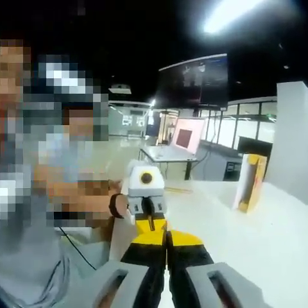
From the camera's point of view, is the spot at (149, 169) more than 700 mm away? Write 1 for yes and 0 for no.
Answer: 0
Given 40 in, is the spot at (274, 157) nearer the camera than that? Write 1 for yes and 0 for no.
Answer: 0
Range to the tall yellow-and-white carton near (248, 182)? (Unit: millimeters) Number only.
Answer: 447
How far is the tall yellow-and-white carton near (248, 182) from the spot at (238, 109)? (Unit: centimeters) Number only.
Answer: 415.8
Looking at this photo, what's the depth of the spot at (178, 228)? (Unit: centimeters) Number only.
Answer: 36.3
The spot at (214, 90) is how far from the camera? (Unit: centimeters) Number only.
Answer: 61.9
